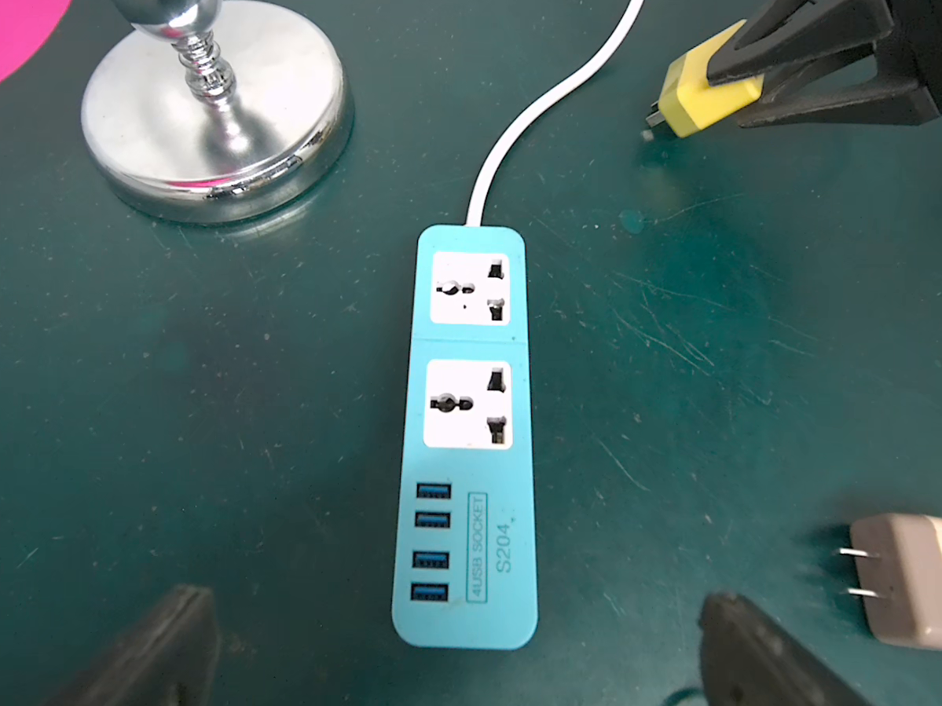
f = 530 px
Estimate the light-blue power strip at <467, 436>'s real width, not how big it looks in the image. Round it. 5 cm
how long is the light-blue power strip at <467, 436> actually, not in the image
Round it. 15 cm
